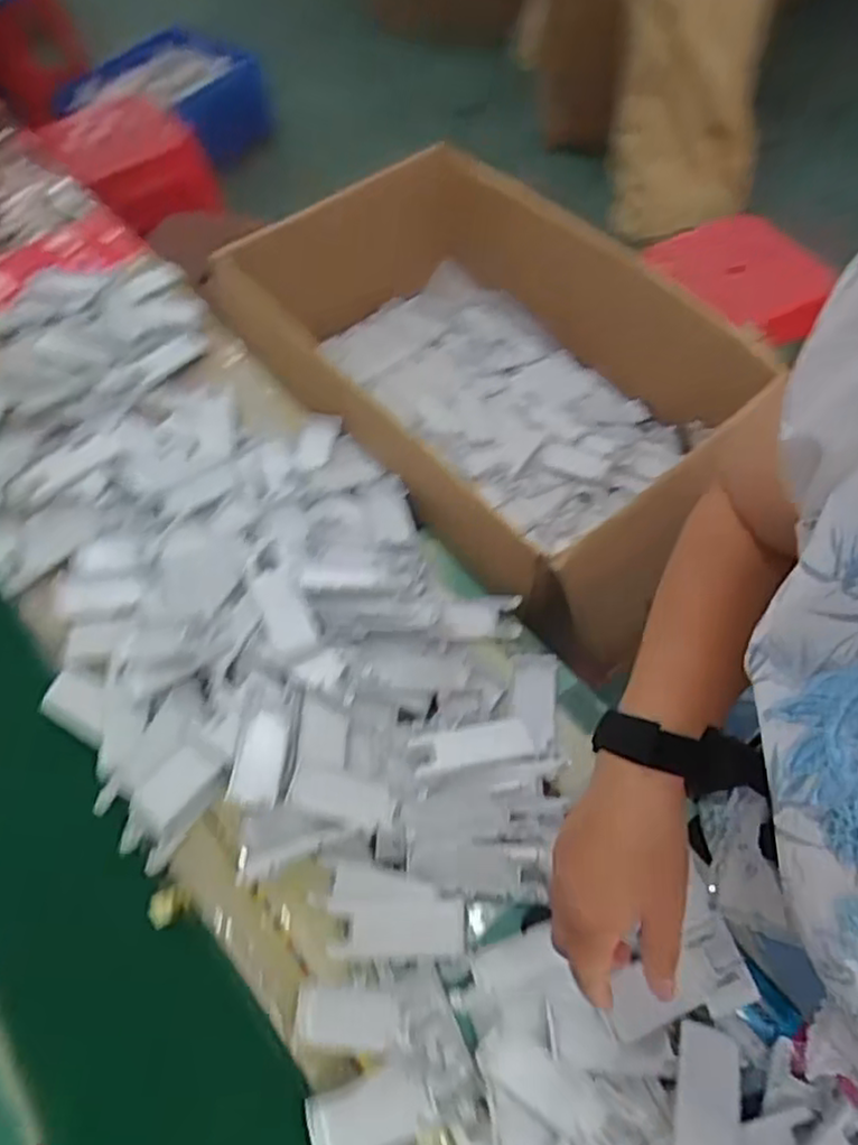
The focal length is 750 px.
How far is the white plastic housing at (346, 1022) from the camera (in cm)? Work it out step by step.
Opposite edges: (295, 1016), (398, 1021)
True span ≈ 7.3 cm
Apparent span = √((398 − 295)² + (1021 − 1016)²) = 103 px
Depth = focal length × true span / apparent span = 750 × 7.3 / 103 = 53.2 cm
